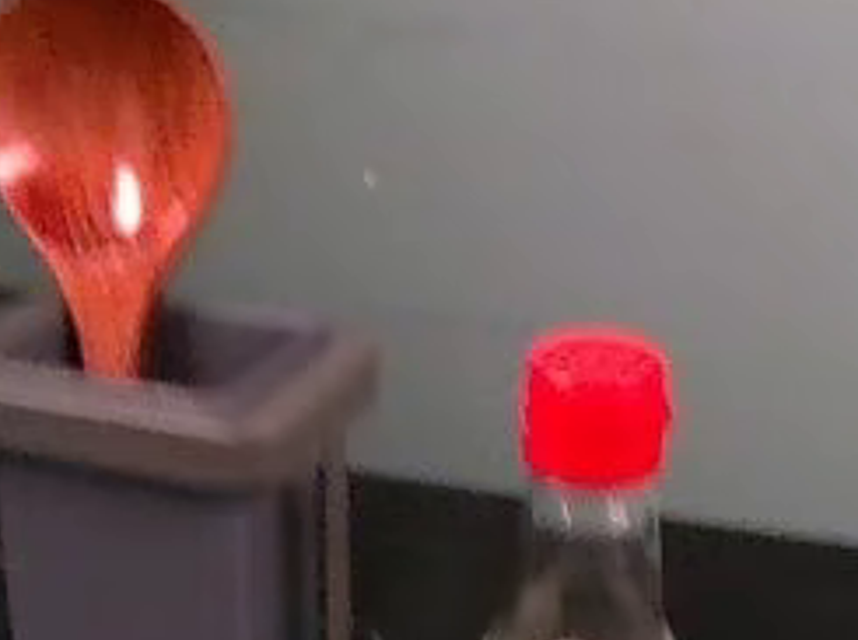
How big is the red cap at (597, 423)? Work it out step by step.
True span ~ 3.3 cm
Edges: (597, 326), (597, 484)
Span in the image = 484 - 326 = 158 px
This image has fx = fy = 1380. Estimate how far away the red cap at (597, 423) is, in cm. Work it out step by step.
Depth = focal length * true span / span in the image = 1380 * 3.3 / 158 = 28.8 cm
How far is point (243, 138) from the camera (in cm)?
89.0
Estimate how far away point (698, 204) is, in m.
0.834
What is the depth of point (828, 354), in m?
0.845
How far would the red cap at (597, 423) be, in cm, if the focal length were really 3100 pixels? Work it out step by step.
Depth = focal length * true span / span in the image = 3100 * 3.3 / 158 = 64.7 cm
